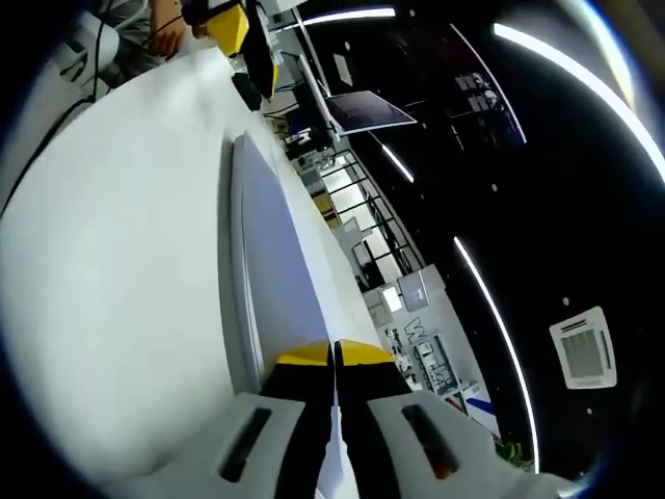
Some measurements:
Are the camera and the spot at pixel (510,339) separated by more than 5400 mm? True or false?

false

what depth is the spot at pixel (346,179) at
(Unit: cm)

571.7 cm

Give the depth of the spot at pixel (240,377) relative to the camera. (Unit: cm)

8.4 cm

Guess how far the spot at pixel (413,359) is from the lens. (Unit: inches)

171.3 in

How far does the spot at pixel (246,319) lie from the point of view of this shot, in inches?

3.8 in

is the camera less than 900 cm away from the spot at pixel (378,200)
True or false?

true

